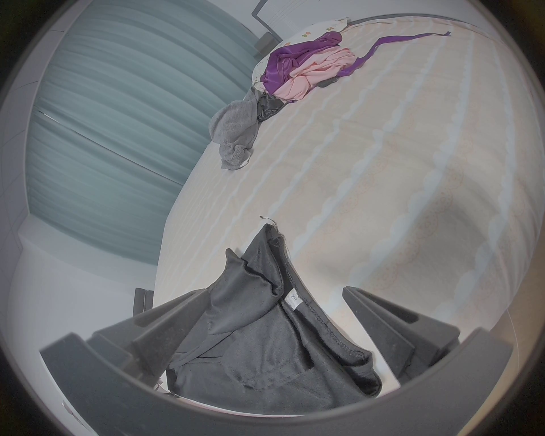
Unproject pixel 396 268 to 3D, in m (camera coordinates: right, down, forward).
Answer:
(0.105, 0.042, 0.098)

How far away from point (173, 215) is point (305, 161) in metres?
1.143

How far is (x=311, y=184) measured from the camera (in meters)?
0.197

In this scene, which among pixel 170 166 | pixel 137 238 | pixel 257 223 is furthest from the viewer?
pixel 137 238

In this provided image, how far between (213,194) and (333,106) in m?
0.412

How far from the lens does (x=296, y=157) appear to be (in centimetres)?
23.9

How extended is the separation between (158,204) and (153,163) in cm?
50.5

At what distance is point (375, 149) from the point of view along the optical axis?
0.144m

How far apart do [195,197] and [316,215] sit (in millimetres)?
627

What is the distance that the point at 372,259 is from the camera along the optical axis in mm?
116

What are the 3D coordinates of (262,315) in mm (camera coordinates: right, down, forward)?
(-12, 120, 162)

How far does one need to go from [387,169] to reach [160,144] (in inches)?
68.04

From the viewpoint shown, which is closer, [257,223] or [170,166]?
[257,223]

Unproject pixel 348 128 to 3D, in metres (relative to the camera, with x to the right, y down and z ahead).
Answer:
(0.113, -0.132, 0.180)

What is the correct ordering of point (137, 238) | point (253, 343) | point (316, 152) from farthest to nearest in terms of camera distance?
1. point (137, 238)
2. point (316, 152)
3. point (253, 343)

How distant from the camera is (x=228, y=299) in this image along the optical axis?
0.209 metres

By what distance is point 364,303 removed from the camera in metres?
0.064

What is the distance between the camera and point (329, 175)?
18.1 cm

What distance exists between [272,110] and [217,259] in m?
0.438

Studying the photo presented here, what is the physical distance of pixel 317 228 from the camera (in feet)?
0.554

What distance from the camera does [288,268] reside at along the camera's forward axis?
0.175 meters

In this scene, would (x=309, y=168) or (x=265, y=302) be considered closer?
(x=265, y=302)

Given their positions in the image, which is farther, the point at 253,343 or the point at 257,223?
the point at 257,223
